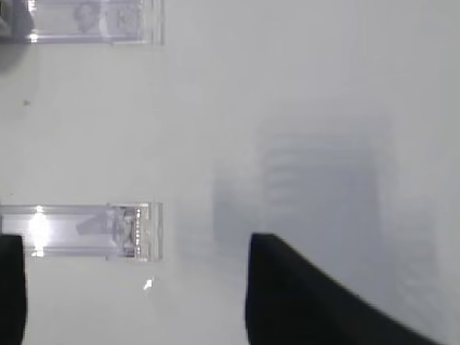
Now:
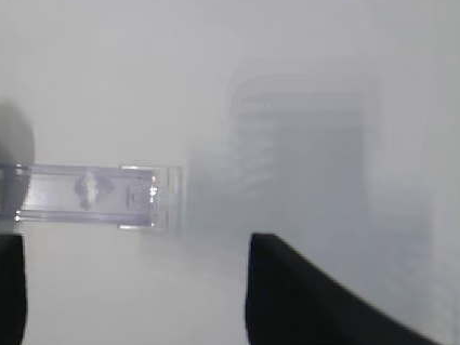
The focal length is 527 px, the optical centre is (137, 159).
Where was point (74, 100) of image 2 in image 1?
out of view
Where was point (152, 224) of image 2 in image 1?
[140, 42]
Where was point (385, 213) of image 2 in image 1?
[340, 20]
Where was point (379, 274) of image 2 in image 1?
[337, 72]
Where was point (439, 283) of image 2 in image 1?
[390, 77]
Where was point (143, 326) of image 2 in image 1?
[135, 127]
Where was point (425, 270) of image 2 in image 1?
[377, 66]
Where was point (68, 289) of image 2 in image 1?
[71, 100]
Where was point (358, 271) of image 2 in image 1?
[319, 71]
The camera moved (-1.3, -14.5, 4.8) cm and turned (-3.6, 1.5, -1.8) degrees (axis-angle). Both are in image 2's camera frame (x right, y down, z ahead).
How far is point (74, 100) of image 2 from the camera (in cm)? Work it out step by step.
Match in image 1: out of view, so can't triangulate
Depth ~ 32.1 cm
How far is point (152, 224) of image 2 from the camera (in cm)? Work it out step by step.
Match in image 1: (140, 42)
Lens distortion: small
With the camera's turn undone = (140, 42) rotated by (3.6, -1.5, 1.8) degrees = (130, 7)
Disparity in y = 7 - 224 = -217 px
Pixels from centre = 7 - 159 = -152 px
Depth = (focal length * move down - pixels from centre * move ahead) / disparity = (527 * (-14.5) - (-152) * 4.8) / (-217) = (-7641.5 - (-729.6)) / (-217) = -6911.9 / (-217) = 31.9 cm
